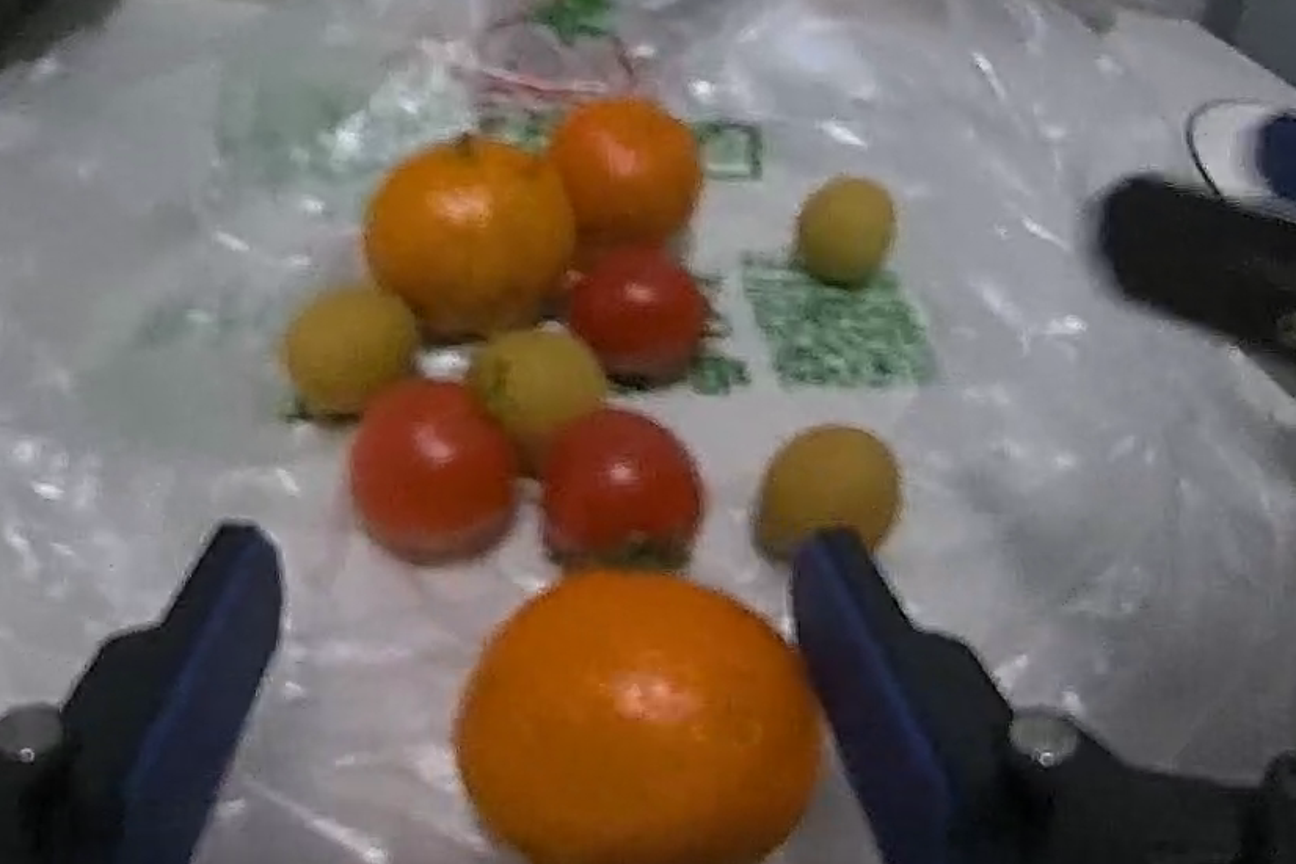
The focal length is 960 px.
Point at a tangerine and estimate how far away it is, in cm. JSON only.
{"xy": [636, 739], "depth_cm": 8.8}
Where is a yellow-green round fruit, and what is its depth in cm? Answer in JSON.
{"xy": [837, 477], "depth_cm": 14.9}
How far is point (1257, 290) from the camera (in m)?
0.09
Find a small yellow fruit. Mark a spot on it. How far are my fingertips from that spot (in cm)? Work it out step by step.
Where the fingertips would meet: at (526, 555), depth ≈ 13.1 cm
Small yellow fruit: at (846, 229), depth ≈ 21.9 cm
Ahead = object depth − fingertip depth = 21.9 − 13.1 = 8.8 cm
Right of the fingertips ≈ 7.5 cm
Down from the fingertips ≈ -5.2 cm
Total distance = √(ahead² + right² + down²) = √(8.8² + 7.5² + (-5.2)²) = 12.7 cm
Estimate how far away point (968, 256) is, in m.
0.23
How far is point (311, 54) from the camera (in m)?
0.26
